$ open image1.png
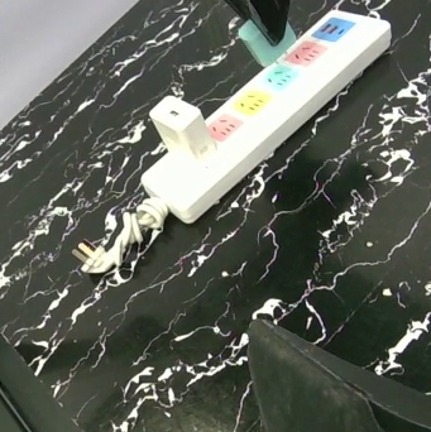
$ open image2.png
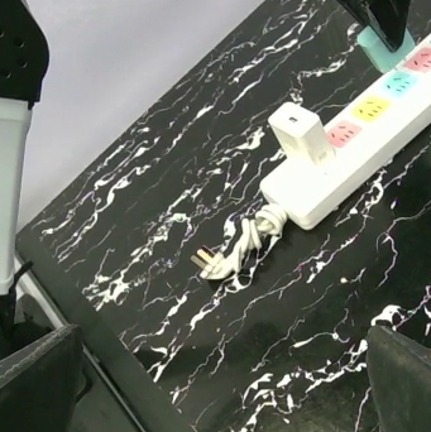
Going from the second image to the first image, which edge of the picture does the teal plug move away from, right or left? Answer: right
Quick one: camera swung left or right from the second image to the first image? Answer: right
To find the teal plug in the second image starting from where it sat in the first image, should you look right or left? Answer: right
